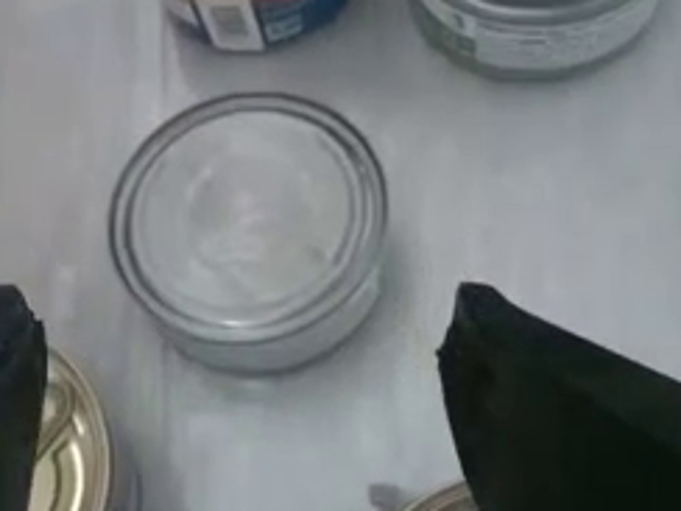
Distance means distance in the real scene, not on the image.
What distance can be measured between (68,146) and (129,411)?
10.8cm

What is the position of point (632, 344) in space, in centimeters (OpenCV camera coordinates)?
(8.1, 2.5, 28.3)

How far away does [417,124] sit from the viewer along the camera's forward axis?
1.054 feet

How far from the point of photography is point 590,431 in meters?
0.081

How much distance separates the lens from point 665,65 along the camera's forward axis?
0.322m

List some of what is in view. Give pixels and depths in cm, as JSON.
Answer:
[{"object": "silver-lidded tin", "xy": [247, 230], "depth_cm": 27.3}]

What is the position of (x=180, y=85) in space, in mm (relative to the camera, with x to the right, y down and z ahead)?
(-61, -65, 338)

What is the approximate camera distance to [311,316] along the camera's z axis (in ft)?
0.853

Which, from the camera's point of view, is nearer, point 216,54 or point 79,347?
point 79,347

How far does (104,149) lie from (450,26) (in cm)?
13.1

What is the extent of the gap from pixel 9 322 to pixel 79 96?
0.877ft

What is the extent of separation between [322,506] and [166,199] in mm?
102

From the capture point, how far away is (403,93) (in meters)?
0.327

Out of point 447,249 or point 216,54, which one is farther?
point 216,54

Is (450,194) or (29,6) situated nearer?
(450,194)

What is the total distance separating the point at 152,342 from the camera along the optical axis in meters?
0.295

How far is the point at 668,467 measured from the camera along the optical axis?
0.238ft

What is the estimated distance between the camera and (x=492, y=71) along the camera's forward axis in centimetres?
32.2
